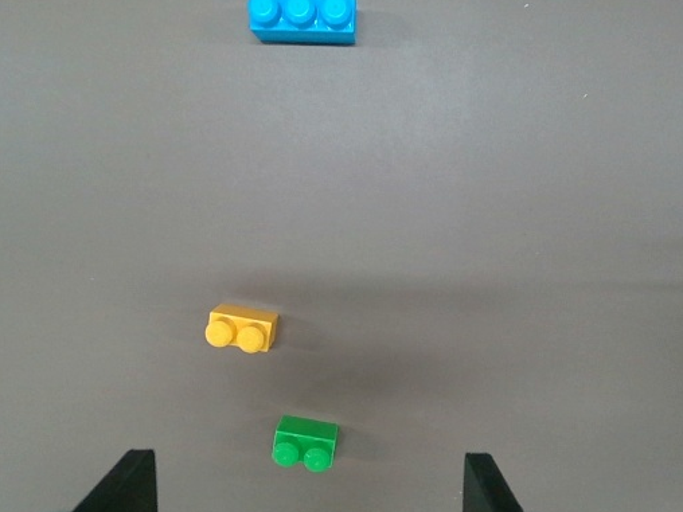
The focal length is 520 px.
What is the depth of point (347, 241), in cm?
53.3
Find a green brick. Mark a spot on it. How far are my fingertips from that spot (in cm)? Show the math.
Where the fingertips would meet: pixel (312, 463), depth ≈ 16.4 cm
Green brick: pixel (304, 441), depth ≈ 52.9 cm
Ahead = object depth − fingertip depth = 52.9 − 16.4 = 36.5 cm
Right of the fingertips ≈ -3.2 cm
Down from the fingertips ≈ 11.6 cm
Distance = √(ahead² + right² + down²) = √(36.5² + (-3.2)² + 11.6²) = 38.4 cm
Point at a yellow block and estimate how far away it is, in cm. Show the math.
Position in the image: (248, 328)
Opposite edges: (208, 323), (274, 334)
Apparent span = √((274 − 208)² + (334 − 323)²) = 67 px
True span ≈ 6.5 cm
Distance from the camera = focal length × true span ÷ apparent span = 520 × 6.5 ÷ 67 = 50.4 cm
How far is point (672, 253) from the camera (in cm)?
51.9
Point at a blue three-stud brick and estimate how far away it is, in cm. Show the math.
Position in the image: (297, 18)
Opposite edges: (248, 15), (355, 19)
Apparent span = √((355 − 248)² + (19 − 15)²) = 107 px
True span ≈ 9.3 cm
Distance from the camera = focal length × true span ÷ apparent span = 520 × 9.3 ÷ 107 = 45.2 cm
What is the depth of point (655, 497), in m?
0.565
